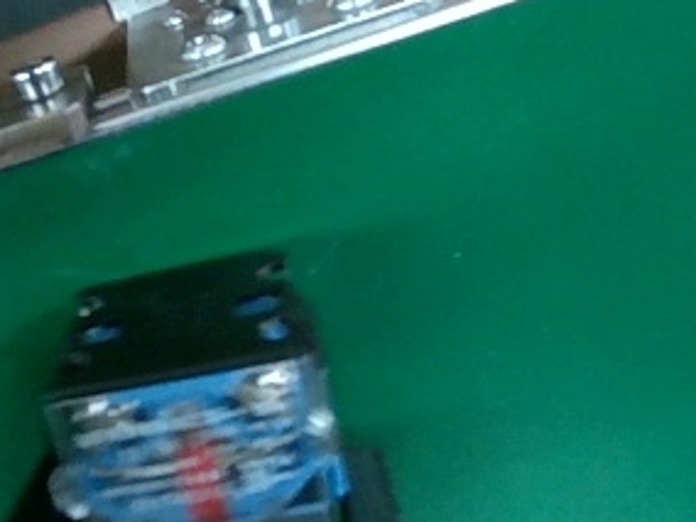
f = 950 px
Measured from the camera, the surface at (x=613, y=67) is 5.8 in away.
The direct distance between the surface at (x=689, y=376) and the surface at (x=665, y=20) works out to 2.6 in.
Seen from the camera, the surface at (x=689, y=376) lies at a depth of 7.0 in.
The camera is separated from the surface at (x=263, y=160) by 5.6 in.
From where the picture was taken, the surface at (x=162, y=165) is about 5.4 in away.
The distance from the camera to the surface at (x=665, y=20) comes out to 5.8 in.
The estimated depth of the surface at (x=96, y=91) from the camera is 6.0 in.
The distance from the camera to the surface at (x=452, y=189) comes out to 5.9 in.
